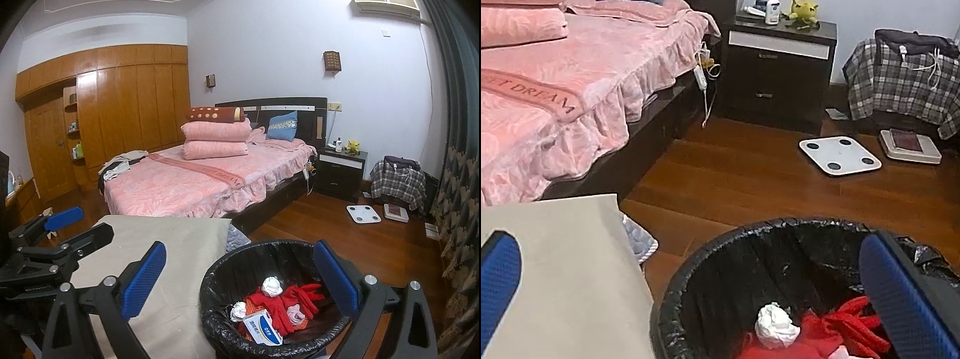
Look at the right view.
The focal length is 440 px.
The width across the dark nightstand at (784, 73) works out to 1.6 ft.
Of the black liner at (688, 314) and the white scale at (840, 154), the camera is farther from the white scale.
